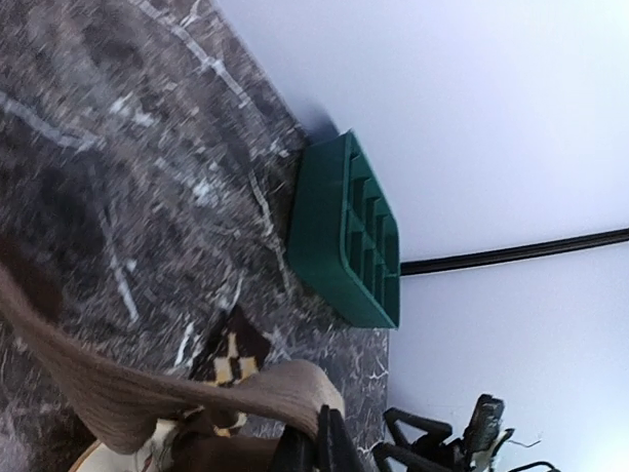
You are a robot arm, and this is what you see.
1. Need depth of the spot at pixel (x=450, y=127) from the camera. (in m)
roughly 0.564 m
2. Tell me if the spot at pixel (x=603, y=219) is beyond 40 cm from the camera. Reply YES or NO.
YES
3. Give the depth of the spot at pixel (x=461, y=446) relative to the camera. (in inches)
roughly 11.8 in
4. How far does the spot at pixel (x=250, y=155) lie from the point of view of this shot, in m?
roughly 0.413 m
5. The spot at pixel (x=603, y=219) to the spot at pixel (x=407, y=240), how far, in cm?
roughly 56.8 cm
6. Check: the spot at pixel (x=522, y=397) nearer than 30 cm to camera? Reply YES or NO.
NO
